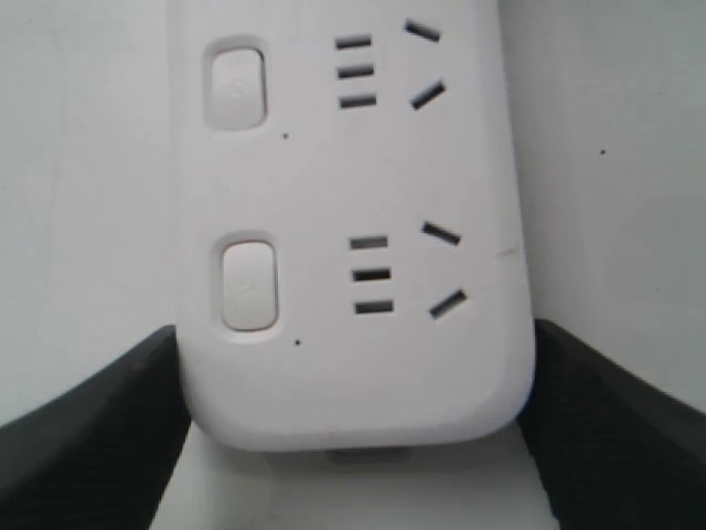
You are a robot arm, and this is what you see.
1. What's the depth to the power strip at [353, 188]?
4.1 inches
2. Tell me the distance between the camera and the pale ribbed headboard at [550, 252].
no pale ribbed headboard in this image
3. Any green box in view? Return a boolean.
false
